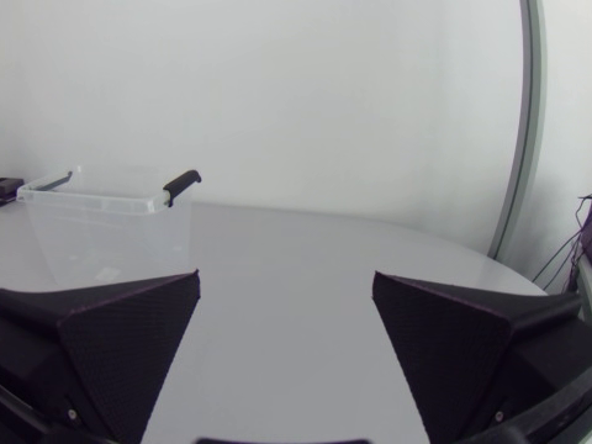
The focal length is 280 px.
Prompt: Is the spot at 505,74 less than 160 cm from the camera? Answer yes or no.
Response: Yes

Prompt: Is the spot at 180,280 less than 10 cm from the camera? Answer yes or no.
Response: Yes

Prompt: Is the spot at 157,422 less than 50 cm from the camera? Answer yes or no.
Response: Yes

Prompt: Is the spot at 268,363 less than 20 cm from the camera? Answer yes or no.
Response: No

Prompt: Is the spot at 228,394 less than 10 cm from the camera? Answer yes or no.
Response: No

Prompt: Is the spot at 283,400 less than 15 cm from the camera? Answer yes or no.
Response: No

